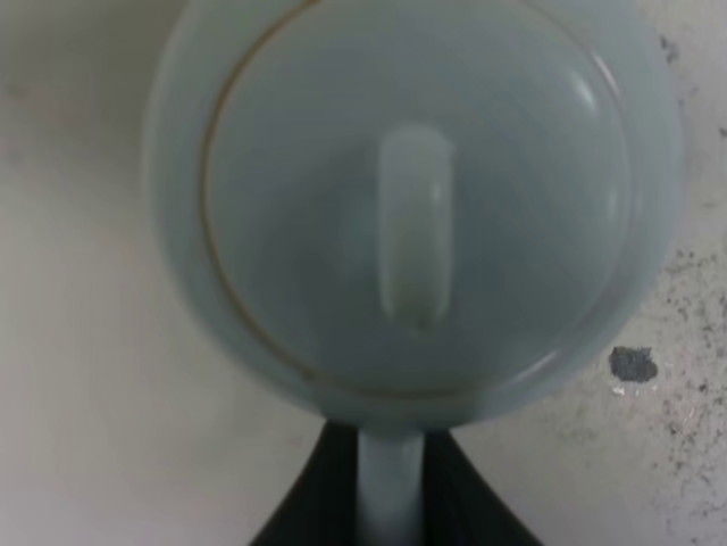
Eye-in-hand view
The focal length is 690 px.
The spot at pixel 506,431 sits 6.5 inches from the camera.
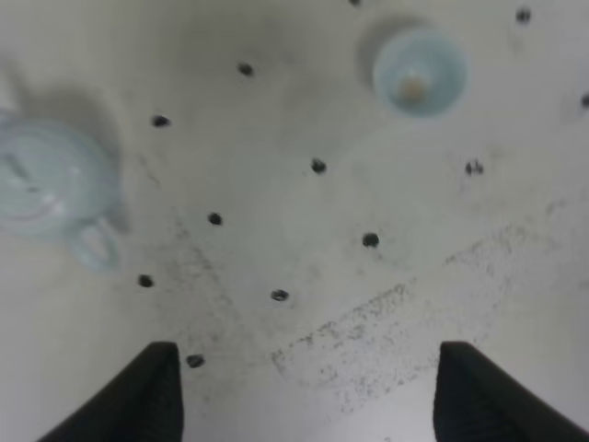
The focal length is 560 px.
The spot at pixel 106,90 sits 14.7 inches from the camera.
